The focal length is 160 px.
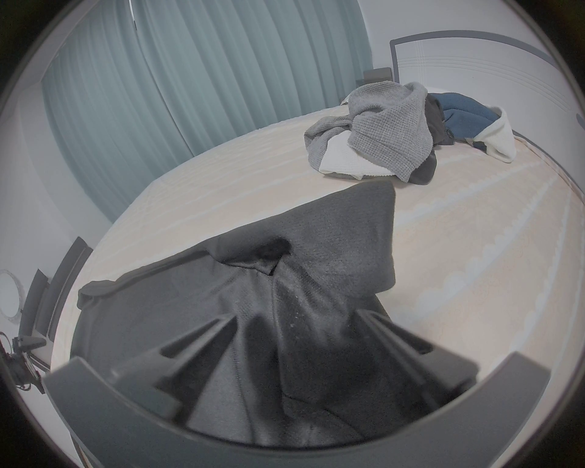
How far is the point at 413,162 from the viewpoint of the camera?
13.7 cm

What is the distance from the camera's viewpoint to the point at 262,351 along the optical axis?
0.087m

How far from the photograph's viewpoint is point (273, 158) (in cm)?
33.6

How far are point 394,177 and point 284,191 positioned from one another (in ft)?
0.501

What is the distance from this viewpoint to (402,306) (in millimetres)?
87

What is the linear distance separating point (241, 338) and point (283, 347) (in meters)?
0.031

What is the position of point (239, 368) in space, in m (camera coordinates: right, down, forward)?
(-0.034, 0.087, 0.080)

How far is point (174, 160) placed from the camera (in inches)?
45.02

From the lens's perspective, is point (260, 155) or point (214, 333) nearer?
point (214, 333)

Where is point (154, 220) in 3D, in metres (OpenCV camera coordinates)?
(-0.344, -0.035, 0.318)

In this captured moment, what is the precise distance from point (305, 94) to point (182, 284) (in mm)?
1450

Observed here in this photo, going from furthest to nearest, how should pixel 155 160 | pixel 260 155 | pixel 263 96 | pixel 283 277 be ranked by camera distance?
pixel 155 160 → pixel 263 96 → pixel 260 155 → pixel 283 277

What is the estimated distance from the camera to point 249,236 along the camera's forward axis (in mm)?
132

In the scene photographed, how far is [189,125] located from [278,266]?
1501 mm

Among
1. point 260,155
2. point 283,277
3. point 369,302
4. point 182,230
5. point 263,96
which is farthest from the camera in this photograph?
point 263,96

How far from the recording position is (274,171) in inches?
11.11

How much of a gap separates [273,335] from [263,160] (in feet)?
1.170

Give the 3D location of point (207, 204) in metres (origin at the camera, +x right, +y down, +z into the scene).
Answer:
(-0.156, -0.055, 0.269)

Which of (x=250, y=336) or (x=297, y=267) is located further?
(x=297, y=267)

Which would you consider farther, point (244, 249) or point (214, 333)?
point (244, 249)

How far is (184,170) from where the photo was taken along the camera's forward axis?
0.654m

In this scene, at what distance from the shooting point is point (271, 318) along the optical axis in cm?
10.1

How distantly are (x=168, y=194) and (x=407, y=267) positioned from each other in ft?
2.045
